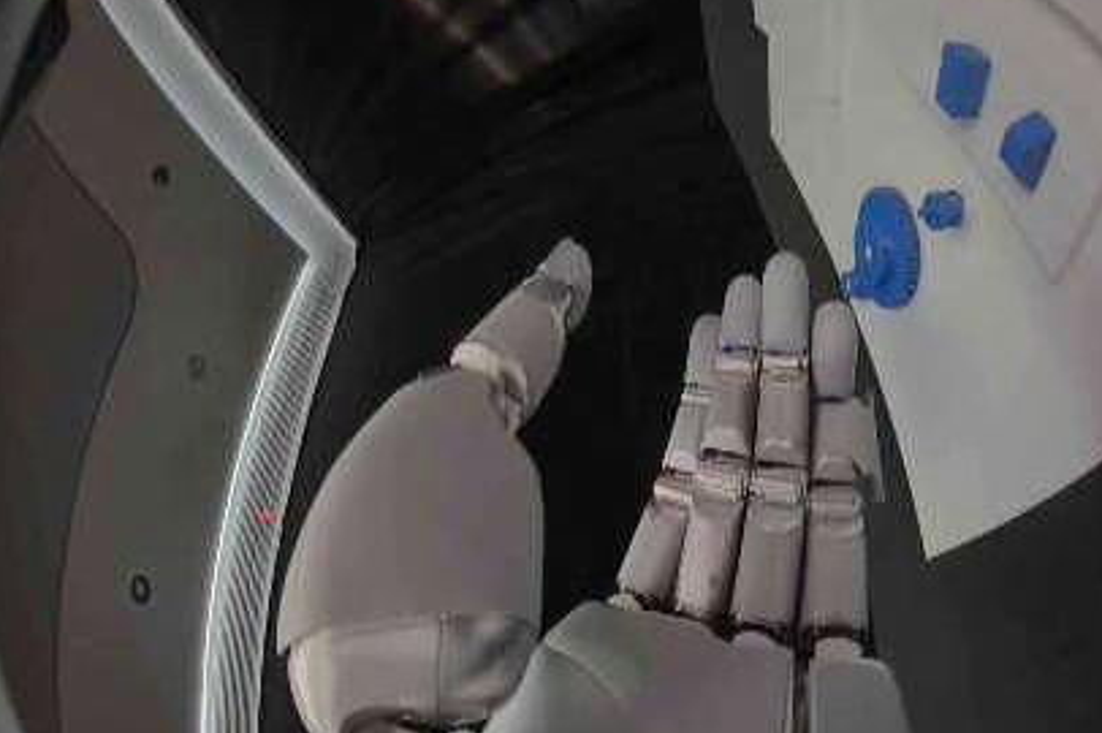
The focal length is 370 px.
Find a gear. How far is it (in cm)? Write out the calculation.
Location: (883, 245)
Edges: (884, 188), (884, 308)
Size in pixels = 308 − 188 = 120 px
True size ≈ 5.7 cm
Distance from the camera = focal length × true size / size in pixels = 370 × 5.7 / 120 = 17.6 cm
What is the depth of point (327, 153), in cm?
102.2
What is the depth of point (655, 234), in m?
0.77
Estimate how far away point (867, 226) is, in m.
0.18
